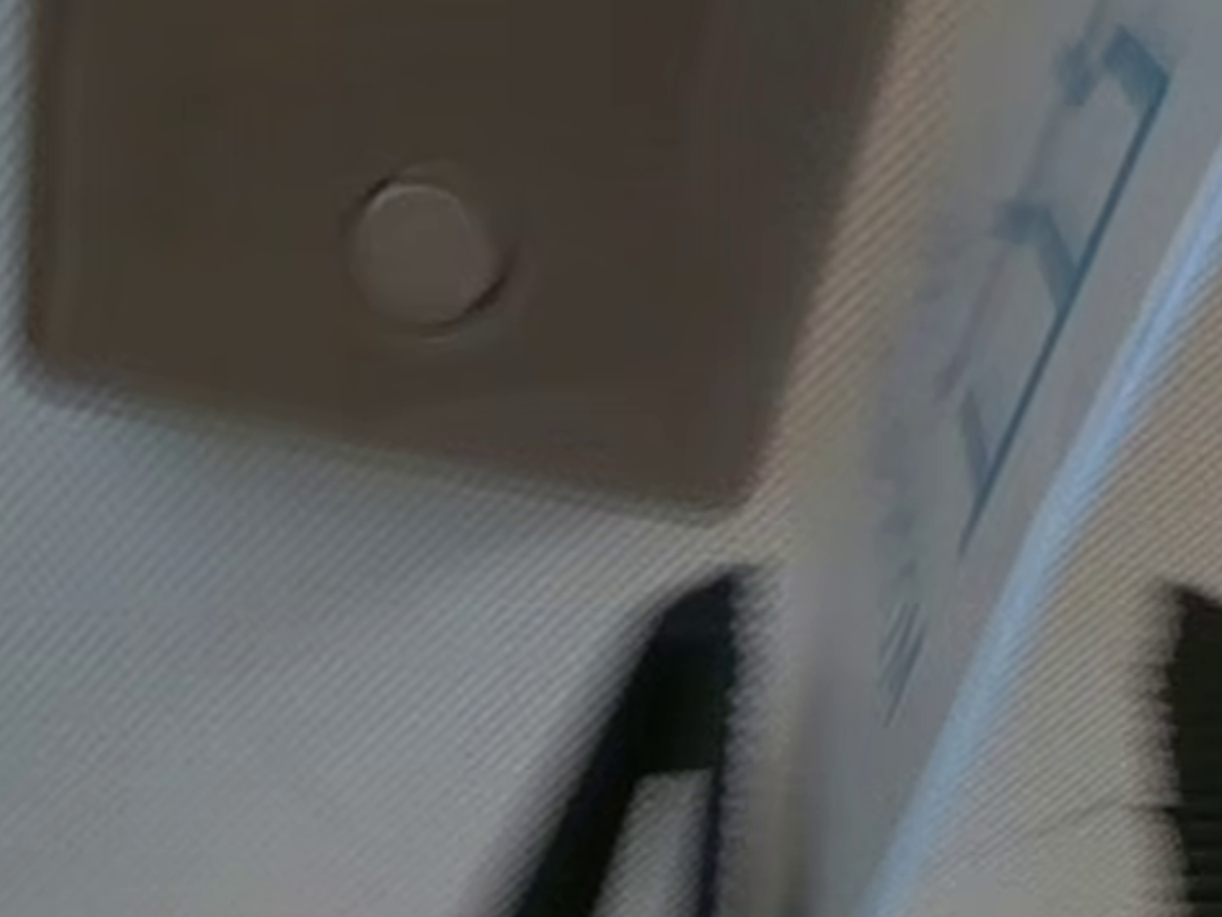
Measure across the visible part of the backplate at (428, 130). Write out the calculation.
Actual size ~ 7.9 cm
Opposite edges: (30, 120), (855, 142)
Size in pixels = sqrt((855 - 30)**2 + (142 - 120)**2) = 825 px
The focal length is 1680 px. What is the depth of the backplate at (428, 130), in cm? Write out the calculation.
Distance = focal length * actual size / size in pixels = 1680 * 7.9 / 825 = 16.1 cm
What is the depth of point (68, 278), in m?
0.166
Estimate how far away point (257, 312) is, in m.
0.169
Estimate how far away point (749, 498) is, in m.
0.187
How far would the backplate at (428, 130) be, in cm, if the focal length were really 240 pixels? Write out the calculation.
Distance = focal length * actual size / size in pixels = 240 * 7.9 / 825 = 2.3 cm
